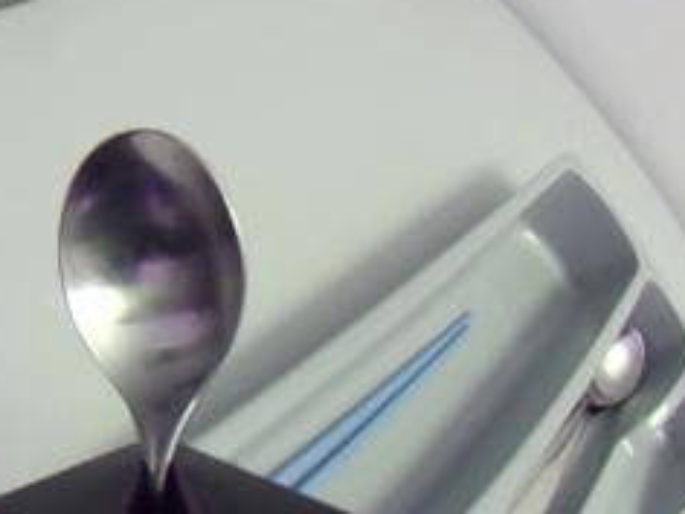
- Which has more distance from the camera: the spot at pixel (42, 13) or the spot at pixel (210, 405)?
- The spot at pixel (42, 13)
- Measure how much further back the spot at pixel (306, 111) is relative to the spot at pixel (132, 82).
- Approximately 6.0 cm
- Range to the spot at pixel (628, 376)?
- Approximately 37.8 cm
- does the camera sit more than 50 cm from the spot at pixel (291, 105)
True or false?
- False
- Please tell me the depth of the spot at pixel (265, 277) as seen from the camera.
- Approximately 29.5 cm
